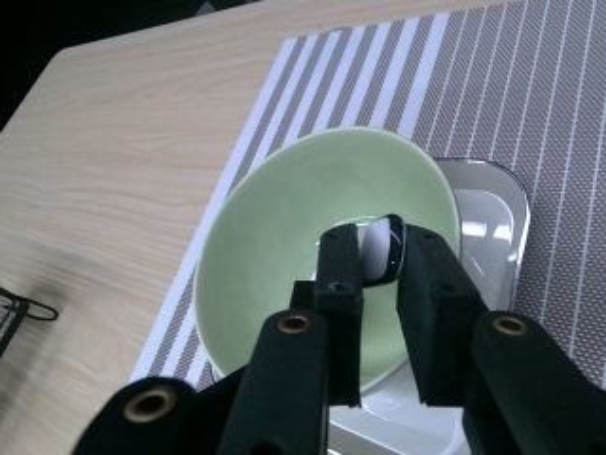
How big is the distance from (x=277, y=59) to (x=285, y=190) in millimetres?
204

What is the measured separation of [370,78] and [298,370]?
0.276 meters

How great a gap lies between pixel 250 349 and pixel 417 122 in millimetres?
172

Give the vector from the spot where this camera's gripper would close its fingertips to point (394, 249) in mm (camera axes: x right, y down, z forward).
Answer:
(4, -1, -12)

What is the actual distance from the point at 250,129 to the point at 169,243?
4.40 inches

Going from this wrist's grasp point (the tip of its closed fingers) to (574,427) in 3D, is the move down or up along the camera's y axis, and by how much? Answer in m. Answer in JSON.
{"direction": "down", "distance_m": 0.017}

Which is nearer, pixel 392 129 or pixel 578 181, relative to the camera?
pixel 578 181

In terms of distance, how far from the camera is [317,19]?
1.197 ft

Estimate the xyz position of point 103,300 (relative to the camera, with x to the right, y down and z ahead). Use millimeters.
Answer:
(-159, 58, 342)

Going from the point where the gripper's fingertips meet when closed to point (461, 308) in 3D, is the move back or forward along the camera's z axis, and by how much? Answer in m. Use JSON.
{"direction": "back", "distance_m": 0.039}

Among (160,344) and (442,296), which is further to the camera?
(160,344)

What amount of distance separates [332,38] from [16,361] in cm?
38.1

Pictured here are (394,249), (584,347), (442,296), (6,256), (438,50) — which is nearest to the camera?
(442,296)

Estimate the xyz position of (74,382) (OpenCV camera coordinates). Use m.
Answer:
(-0.168, 0.114, 0.317)

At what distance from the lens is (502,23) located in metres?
0.258

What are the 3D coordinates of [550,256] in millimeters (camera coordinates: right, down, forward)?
(116, 14, 184)

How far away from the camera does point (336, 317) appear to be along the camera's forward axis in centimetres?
7.6

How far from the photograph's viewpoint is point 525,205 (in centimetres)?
18.2

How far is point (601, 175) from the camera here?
188 mm

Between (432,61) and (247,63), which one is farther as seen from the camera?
(247,63)

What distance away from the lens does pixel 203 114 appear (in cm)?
38.9

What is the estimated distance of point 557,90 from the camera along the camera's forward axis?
21.8 centimetres

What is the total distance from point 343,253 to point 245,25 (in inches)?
15.67

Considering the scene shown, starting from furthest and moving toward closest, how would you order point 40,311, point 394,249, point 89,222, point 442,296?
point 89,222 → point 40,311 → point 394,249 → point 442,296

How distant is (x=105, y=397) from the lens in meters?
0.294

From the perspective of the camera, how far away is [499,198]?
0.203m

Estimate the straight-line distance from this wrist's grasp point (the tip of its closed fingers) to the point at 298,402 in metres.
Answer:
0.063
